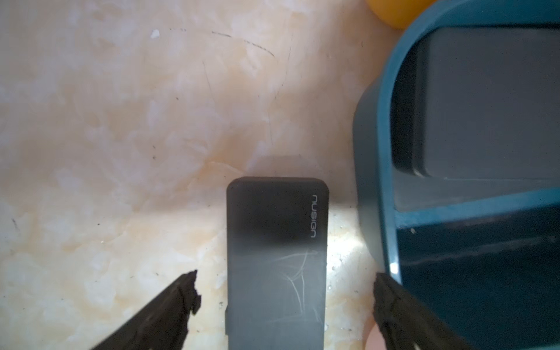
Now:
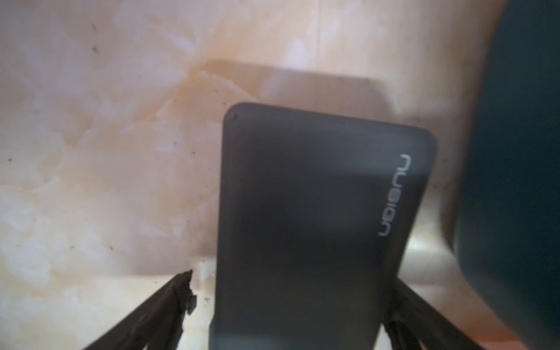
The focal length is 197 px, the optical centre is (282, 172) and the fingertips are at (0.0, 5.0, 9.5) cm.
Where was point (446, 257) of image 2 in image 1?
[368, 250]
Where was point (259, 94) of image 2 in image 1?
[244, 169]
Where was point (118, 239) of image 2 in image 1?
[162, 267]
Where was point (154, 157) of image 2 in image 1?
[186, 212]
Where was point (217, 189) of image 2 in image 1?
[224, 225]
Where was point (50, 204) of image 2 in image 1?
[120, 249]
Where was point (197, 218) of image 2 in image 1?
[212, 246]
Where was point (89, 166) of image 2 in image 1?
[146, 222]
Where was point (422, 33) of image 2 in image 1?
[324, 130]
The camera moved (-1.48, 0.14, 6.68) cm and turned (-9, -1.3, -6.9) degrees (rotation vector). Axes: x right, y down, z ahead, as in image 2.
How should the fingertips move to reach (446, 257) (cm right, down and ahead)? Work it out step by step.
In image 1: (368, 250)
Lens distortion: small
With the camera's turn undone = (368, 250) rotated by (9, 1.3, 6.9) degrees = (361, 226)
Parallax in x = 361 - 446 = -85 px
Pixels from centre = 361 - 282 = 79 px
Depth = (focal length × move right - pixels from centre × move ahead) / parallax = (197 × (-1.48) - 79 × 6.68) / (-85) = (-291.56 - 527.72) / (-85) = -819.28 / (-85) = 9.6 cm
Right of the camera ≈ 8.0 cm
Down from the camera ≈ 3.9 cm
Offset = (right, down, depth) - fingertips = (8.0, 3.9, 9.6) - (0.0, 5.0, 9.5) = (8.0, -1.1, 0.1) cm
Would closing now pinch that exact spot? no
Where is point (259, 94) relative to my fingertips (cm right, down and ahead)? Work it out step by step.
In image 1: (244, 169)
Lens distortion: small, but non-square pixels can throw off triangulation
Depth ≈ 8.2 cm
Right of the camera ≈ -1.0 cm
Down from the camera ≈ -3.1 cm
Offset = (right, down, depth) - fingertips = (-1.0, -3.1, 8.2) - (0.0, 5.0, 9.5) = (-1.0, -8.1, -1.3) cm
Would closing now pinch that exact spot? no
